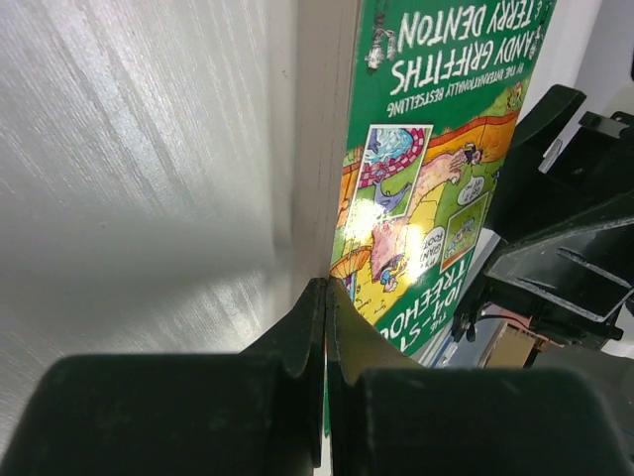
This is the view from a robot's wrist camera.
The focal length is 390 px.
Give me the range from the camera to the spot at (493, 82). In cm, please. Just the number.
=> 15.9
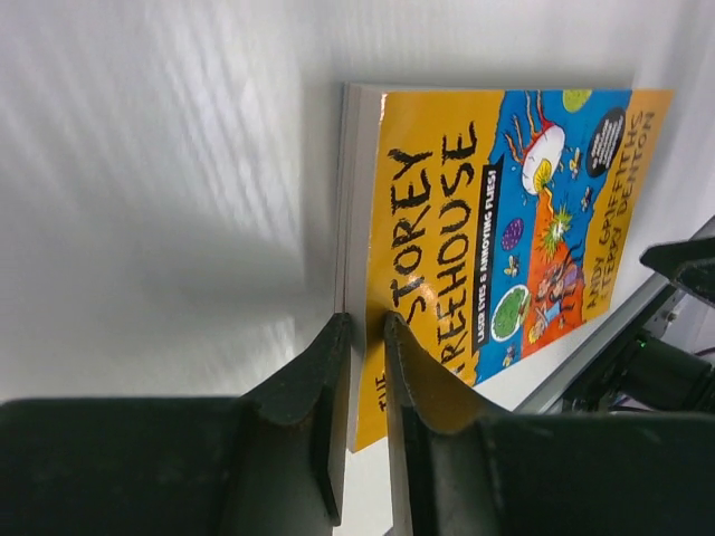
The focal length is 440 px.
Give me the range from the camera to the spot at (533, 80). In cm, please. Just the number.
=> 18.1
